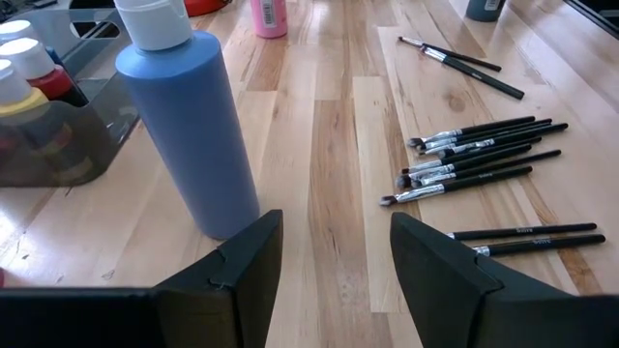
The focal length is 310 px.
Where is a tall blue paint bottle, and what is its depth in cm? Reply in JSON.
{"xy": [170, 67], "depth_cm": 13.8}
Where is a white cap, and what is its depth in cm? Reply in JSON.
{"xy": [156, 18], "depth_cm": 13.0}
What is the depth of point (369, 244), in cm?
22.8
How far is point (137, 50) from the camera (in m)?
0.140
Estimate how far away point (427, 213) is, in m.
0.244
